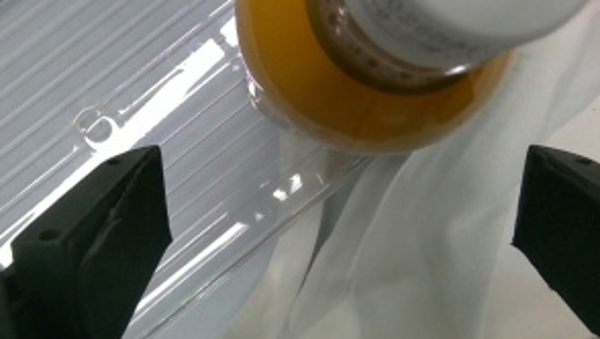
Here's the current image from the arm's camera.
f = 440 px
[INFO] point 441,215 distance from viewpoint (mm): 161
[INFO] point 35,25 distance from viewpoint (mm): 199
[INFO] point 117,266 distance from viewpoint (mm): 77
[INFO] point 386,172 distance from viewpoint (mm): 187
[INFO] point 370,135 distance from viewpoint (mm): 110
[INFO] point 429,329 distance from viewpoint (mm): 179
